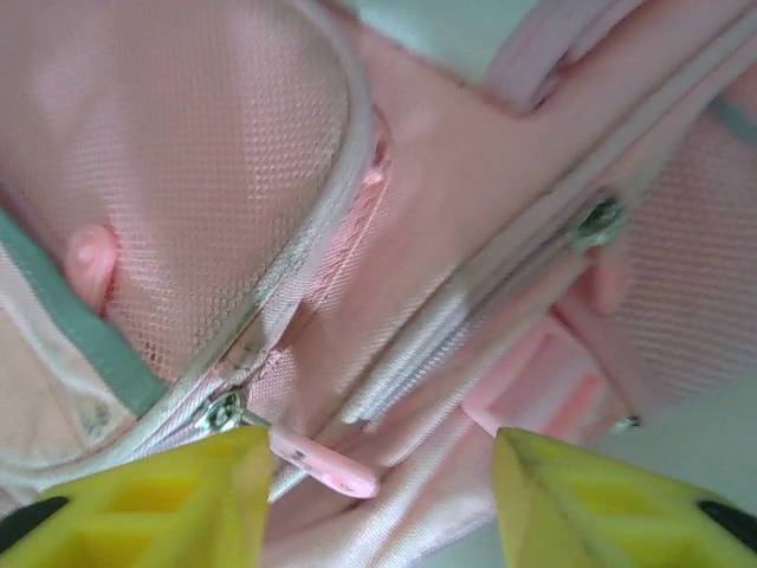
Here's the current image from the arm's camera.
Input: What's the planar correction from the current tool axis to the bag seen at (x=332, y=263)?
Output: 0.013m to the left, then 0.024m up
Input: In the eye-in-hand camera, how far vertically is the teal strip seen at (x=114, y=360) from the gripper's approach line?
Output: 0.005m up
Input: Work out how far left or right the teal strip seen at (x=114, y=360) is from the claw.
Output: 0.065m to the left
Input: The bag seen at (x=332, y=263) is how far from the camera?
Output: 0.117m
